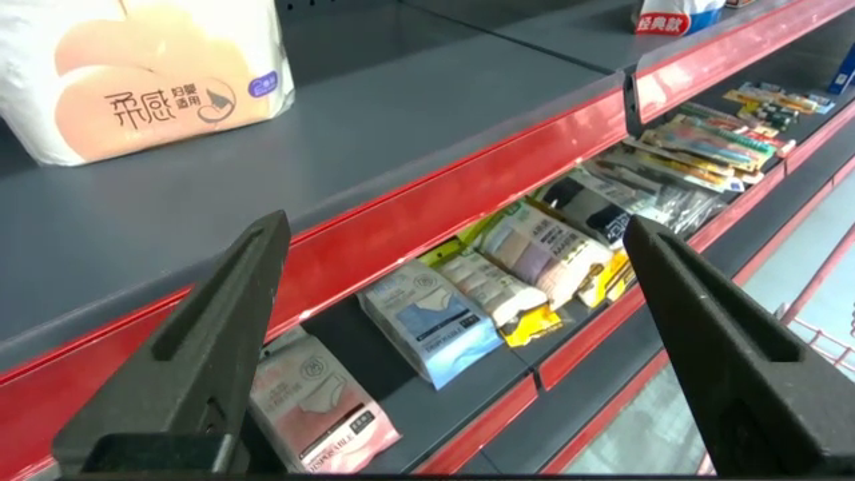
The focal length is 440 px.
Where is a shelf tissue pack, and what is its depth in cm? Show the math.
Location: (434, 325)
Edge pixels: (396, 348), (460, 292)
Apparent size = sqrt((460 - 396)^2 + (348 - 292)^2) = 85 px
Physical size ≈ 12.7 cm
Distance from the camera = focal length * physical size / apparent size = 440 * 12.7 / 85 = 65.7 cm
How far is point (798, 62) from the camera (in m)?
1.353
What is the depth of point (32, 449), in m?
0.176
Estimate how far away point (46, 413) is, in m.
0.176
